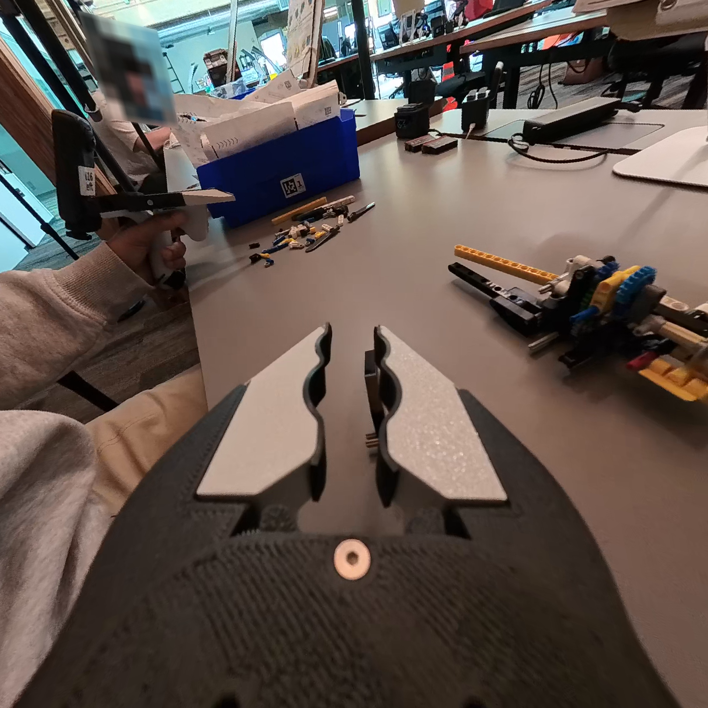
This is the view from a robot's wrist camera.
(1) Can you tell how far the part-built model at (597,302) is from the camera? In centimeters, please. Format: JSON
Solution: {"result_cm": 17.6}
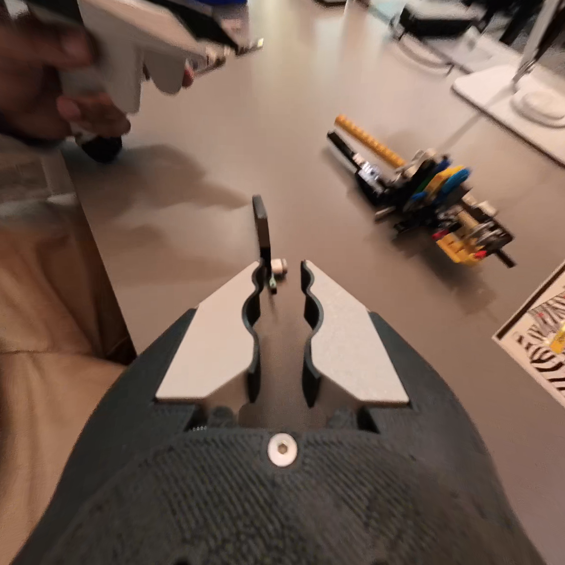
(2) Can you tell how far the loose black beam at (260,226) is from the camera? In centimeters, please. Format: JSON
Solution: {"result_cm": 18.9}
